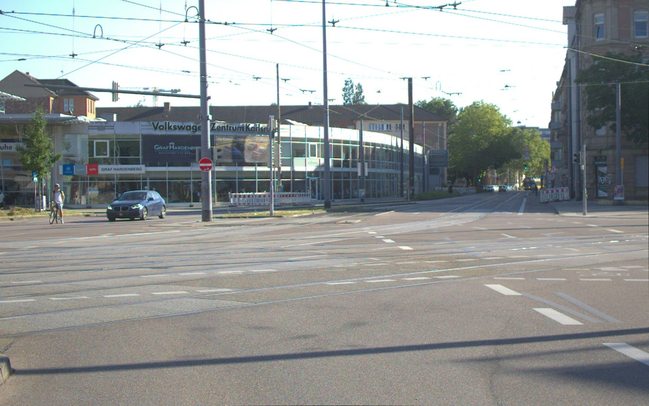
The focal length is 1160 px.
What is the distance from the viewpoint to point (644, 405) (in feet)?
28.1

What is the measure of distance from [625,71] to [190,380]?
72.5 metres

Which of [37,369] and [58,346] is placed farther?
[58,346]

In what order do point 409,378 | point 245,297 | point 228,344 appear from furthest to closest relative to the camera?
1. point 245,297
2. point 228,344
3. point 409,378

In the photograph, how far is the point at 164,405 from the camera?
829 cm

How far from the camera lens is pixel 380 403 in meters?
8.57

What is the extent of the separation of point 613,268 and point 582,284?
2.79 metres

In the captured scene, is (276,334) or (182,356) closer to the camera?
(182,356)

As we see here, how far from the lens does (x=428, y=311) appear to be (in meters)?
14.3

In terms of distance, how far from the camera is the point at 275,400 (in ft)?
28.5

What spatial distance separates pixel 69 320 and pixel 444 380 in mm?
5238

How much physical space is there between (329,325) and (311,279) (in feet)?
18.9

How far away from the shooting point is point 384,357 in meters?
10.8

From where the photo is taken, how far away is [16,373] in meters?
9.19

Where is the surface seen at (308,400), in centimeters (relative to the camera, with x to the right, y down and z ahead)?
(-11, 149, 863)

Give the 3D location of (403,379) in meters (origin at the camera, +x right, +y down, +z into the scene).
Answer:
(0.67, 1.48, 9.60)

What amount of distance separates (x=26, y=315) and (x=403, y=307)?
4.64 meters

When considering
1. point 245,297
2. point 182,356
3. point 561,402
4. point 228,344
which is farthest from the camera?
point 245,297

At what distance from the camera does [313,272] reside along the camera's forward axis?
66.5ft

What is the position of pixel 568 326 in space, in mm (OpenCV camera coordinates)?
(2776, 1433, 13084)

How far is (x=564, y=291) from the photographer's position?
16.8 meters

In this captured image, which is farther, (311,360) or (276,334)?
(276,334)

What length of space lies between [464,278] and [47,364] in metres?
9.98
